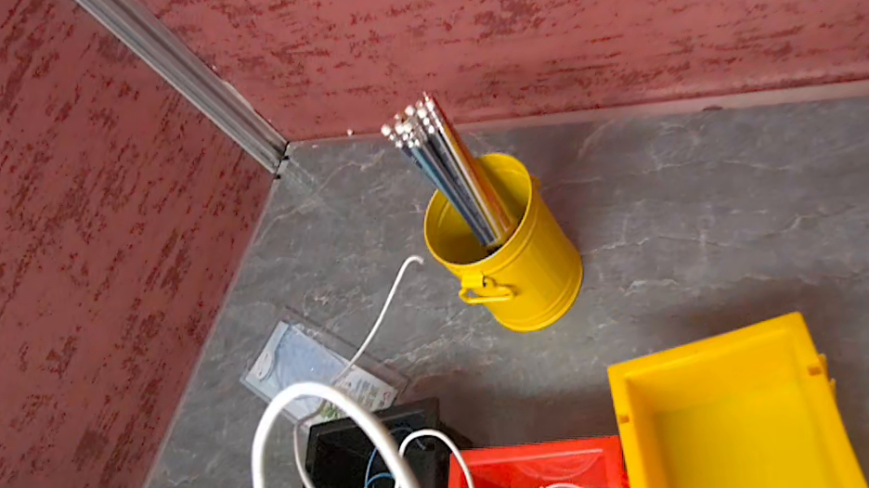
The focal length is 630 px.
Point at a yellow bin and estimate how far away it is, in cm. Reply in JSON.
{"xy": [524, 280], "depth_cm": 48.2}
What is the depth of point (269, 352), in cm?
68.3
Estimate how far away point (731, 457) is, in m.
0.423
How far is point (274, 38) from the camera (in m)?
0.697
